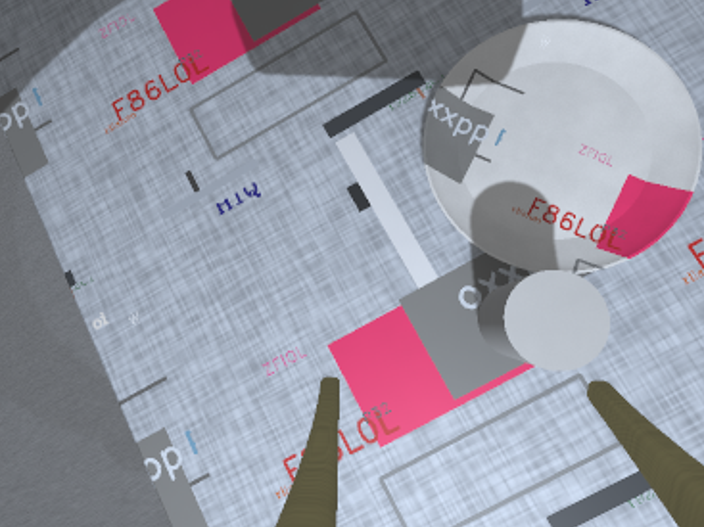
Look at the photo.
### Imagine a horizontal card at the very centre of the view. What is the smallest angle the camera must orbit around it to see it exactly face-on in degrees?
approx. 9 degrees

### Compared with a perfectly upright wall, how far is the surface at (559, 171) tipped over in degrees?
approx. 90 degrees

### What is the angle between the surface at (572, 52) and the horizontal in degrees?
approx. 24 degrees

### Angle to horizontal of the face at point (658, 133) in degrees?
approx. 22 degrees

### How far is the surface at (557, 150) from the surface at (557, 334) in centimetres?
approx. 14.2cm

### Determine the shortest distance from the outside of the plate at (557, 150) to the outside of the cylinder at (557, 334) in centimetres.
approx. 0.8cm

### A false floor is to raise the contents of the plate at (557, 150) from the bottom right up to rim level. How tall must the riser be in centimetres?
approx. 1.1cm

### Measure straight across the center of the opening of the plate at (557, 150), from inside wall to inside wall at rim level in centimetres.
approx. 15.4cm

